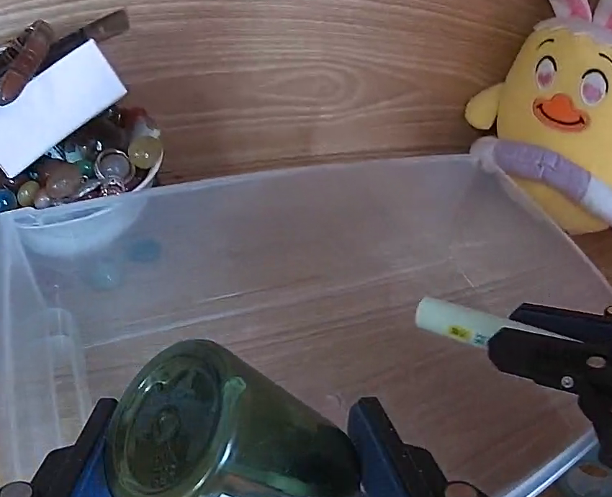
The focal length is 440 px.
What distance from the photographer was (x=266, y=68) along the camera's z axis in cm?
29.1

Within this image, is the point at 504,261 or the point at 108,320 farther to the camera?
the point at 504,261

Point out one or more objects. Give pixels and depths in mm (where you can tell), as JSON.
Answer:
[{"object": "tube", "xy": [457, 327], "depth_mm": 186}, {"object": "yellow chick plush", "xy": [594, 132], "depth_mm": 272}, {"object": "clear plastic bin", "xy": [385, 233]}, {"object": "dark green bottle", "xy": [219, 442], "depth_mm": 72}]

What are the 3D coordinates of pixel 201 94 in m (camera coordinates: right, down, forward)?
(-0.068, -0.106, 0.283)

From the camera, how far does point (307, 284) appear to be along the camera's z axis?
24.7cm

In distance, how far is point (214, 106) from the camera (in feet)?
0.961

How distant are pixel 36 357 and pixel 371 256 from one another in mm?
196

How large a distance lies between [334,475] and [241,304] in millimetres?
147

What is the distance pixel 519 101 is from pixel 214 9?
246 mm

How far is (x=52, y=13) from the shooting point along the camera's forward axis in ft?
0.663

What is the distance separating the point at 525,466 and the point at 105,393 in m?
0.210

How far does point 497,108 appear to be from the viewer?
364 mm

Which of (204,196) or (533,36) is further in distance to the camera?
(533,36)

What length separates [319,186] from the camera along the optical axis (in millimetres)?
210

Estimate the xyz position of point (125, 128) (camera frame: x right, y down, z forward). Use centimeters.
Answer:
(-9.8, -7.0, 22.8)

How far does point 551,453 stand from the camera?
0.194m

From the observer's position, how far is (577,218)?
0.304 metres

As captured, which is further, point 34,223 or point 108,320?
point 108,320
